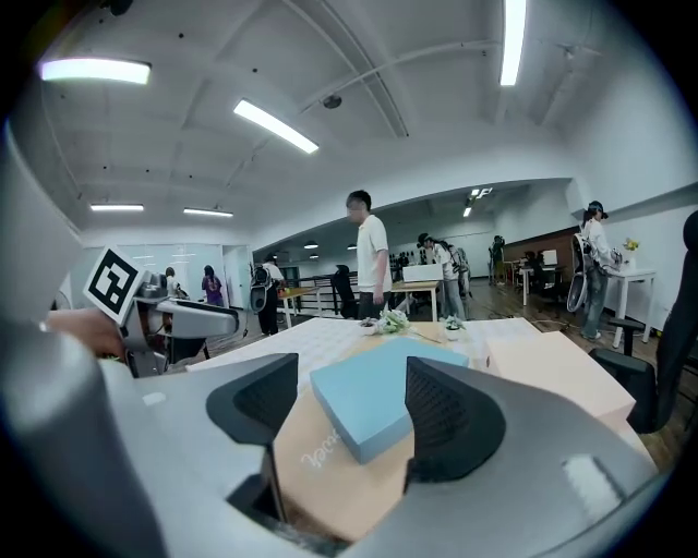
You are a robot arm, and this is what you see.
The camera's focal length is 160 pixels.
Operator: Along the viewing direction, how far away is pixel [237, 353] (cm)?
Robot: 60.2 cm
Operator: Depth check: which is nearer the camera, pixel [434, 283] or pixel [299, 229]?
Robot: pixel [434, 283]
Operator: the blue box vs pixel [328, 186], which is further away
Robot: pixel [328, 186]
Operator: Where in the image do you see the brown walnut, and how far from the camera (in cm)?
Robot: I can't tell, because I don't see any brown walnut.
